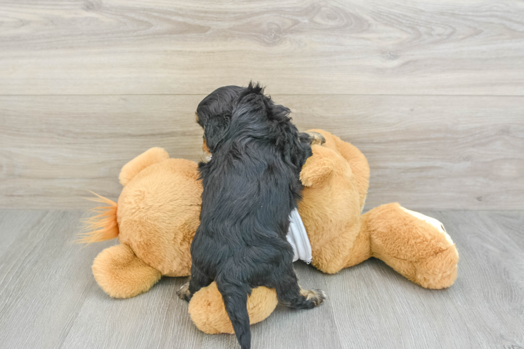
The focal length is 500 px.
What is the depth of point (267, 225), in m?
0.542
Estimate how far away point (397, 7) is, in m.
0.706
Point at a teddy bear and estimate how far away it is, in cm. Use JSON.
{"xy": [320, 210], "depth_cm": 61.1}
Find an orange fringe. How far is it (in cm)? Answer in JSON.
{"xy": [100, 222], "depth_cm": 64.3}
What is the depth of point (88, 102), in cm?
75.0
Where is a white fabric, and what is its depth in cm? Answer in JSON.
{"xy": [299, 238], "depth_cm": 61.0}
